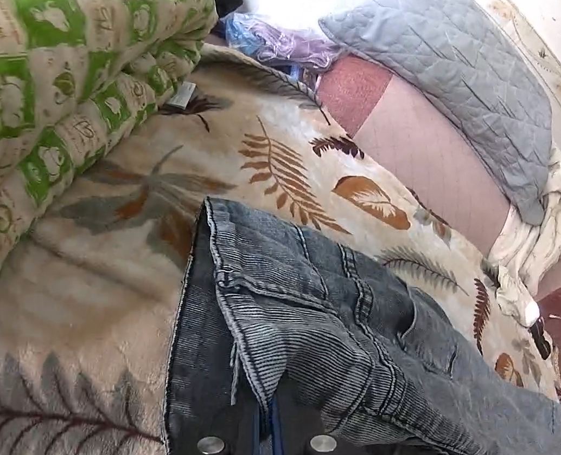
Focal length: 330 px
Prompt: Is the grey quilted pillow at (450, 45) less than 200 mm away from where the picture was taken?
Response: no

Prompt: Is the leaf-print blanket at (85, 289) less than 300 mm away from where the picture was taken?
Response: yes

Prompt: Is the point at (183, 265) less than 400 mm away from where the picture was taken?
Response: yes

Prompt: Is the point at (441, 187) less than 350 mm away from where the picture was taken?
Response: no

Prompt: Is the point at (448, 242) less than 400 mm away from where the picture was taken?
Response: no

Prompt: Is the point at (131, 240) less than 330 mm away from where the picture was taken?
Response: yes

